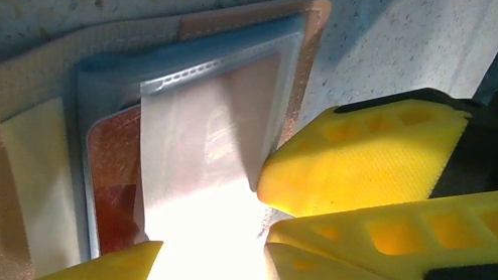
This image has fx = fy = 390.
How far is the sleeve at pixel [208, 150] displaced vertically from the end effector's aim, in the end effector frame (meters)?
Looks like 0.022 m up.
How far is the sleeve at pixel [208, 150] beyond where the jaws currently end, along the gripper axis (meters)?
Looks like 0.015 m.
